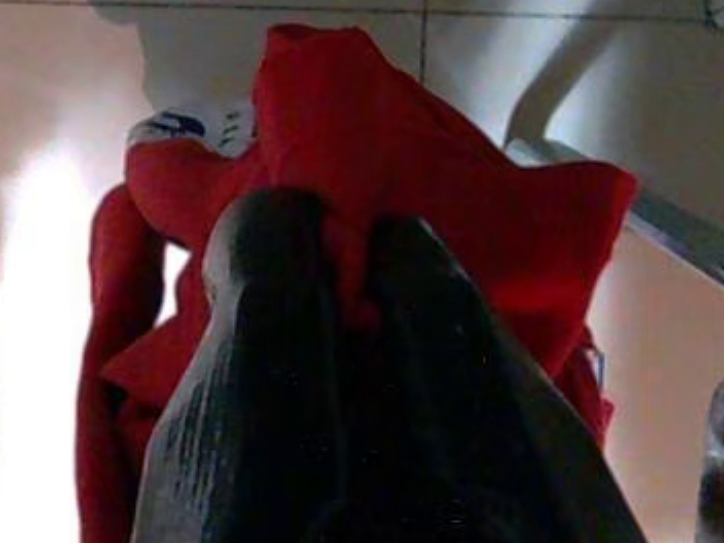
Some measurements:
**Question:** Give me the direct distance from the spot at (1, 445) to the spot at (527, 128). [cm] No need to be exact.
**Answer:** Approx. 48 centimeters.

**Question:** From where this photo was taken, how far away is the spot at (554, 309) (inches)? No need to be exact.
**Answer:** Approx. 5 inches.

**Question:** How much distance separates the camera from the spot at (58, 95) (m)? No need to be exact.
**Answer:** Approx. 0.61 meters.

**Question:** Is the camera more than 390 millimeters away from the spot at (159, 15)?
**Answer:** Yes.

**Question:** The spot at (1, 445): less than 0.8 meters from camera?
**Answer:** Yes.

